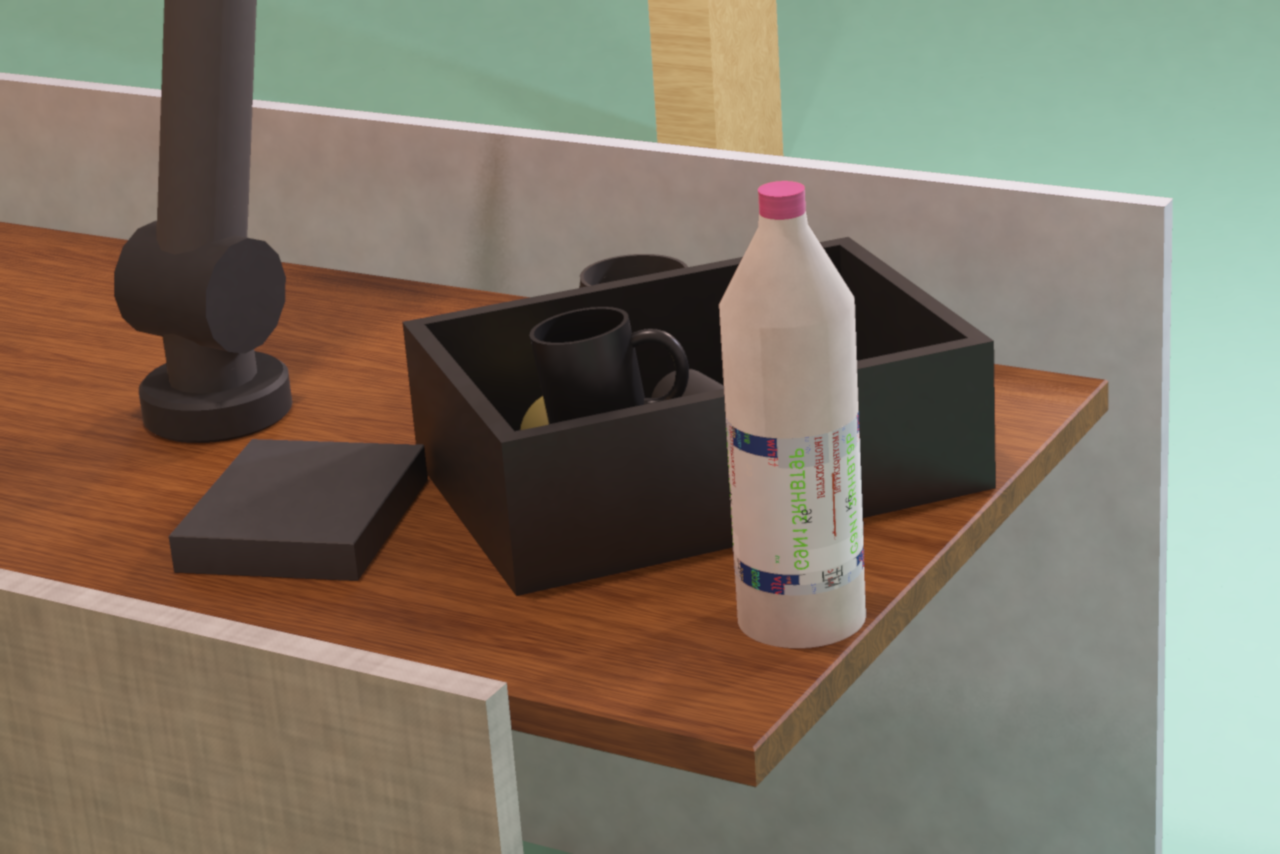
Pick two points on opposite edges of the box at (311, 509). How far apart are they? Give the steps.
Physical size ≈ 15.7 cm
Opposite edges: (194, 506), (404, 513)
Size in the image = √((404 − 194)² + (513 − 506)²) = 210 px
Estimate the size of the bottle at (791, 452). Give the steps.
Physical size ≈ 31.7 cm
Opposite edges: (782, 181), (799, 647)
Size in the image = √((799 − 782)² + (647 − 181)²) = 466 px
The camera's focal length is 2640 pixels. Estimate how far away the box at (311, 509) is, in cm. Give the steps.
Distance from the camera = focal length × physical size ÷ size in the image = 2640 × 15.7 ÷ 210 = 197.4 cm
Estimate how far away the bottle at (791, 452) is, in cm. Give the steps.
Distance from the camera = focal length × physical size ÷ size in the image = 2640 × 31.7 ÷ 466 = 179.6 cm
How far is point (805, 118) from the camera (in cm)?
516.5
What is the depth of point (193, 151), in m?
2.109
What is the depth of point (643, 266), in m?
2.229
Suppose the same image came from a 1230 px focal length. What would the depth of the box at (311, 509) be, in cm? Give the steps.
Distance from the camera = focal length × physical size ÷ size in the image = 1230 × 15.7 ÷ 210 = 92.0 cm
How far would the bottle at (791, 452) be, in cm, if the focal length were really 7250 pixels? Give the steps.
Distance from the camera = focal length × physical size ÷ size in the image = 7250 × 31.7 ÷ 466 = 493.2 cm
